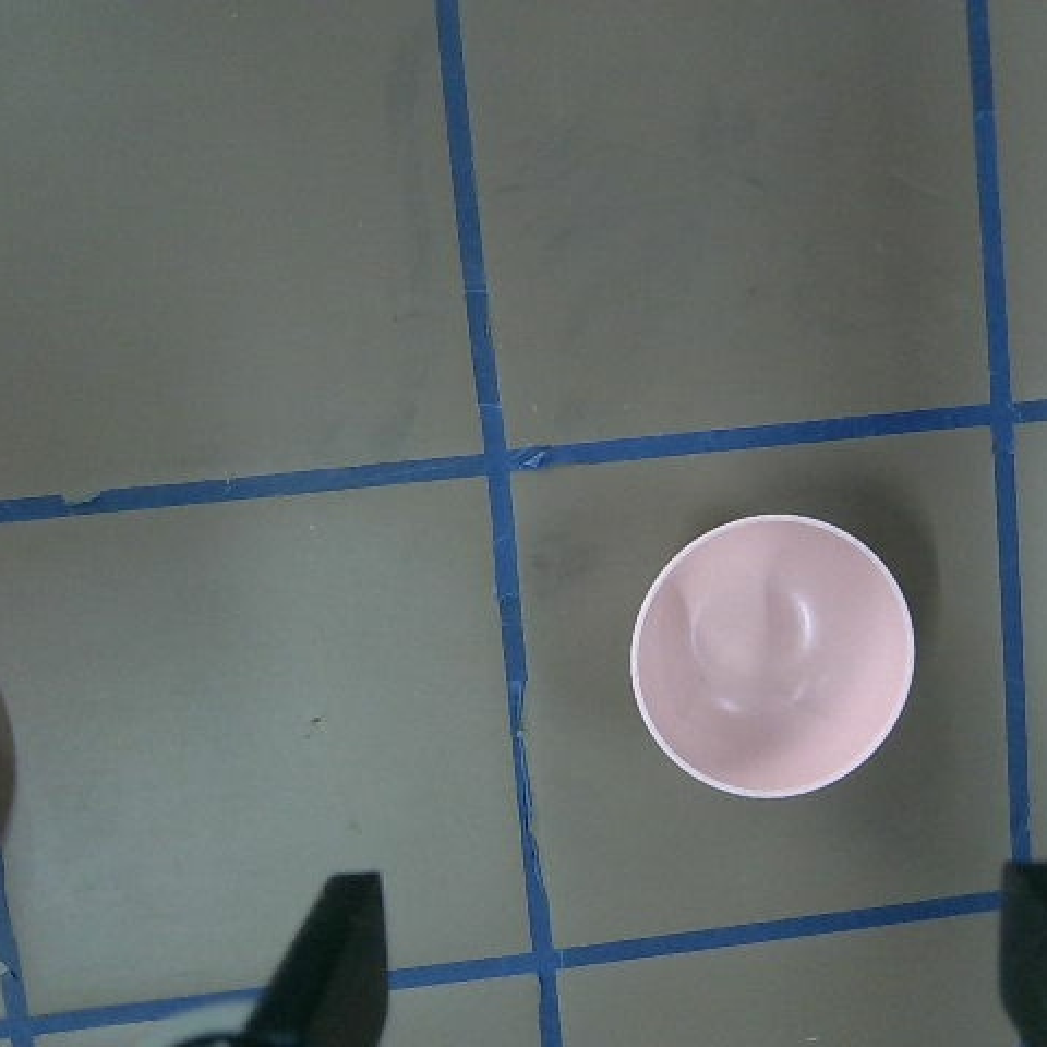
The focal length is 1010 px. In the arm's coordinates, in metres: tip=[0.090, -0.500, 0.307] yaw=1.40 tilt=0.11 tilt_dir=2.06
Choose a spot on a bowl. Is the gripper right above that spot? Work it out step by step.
Bowl: pixel (773, 644)
Going straight down, the gripper lands at: (585, 629)
Offset right in the image ≈ 0.086 m
Offset up in the image ≈ -0.010 m
Image right, in the arm's axes = (cos(yaw), sin(yaw)) = (cos(1.40), sin(1.40)) = (0.170, 0.985)
Image up, in the arm's axes = (-sin(yaw), cos(yaw)) = (-0.985, 0.170)
Move = offset right × image right + offset up × image up = 0.086 × (0.170, 0.985) + (-0.010) × (-0.985, 0.170) = (0.024, 0.083) m
Target = tip + move = (0.090, -0.500) + (0.024, 0.083) = (0.114, -0.417) m
Distance to move = √(0.024² + 0.083²) = 0.086 m
Lined up (within 0.02 m)? 0.086 ≥ 0.02, so no
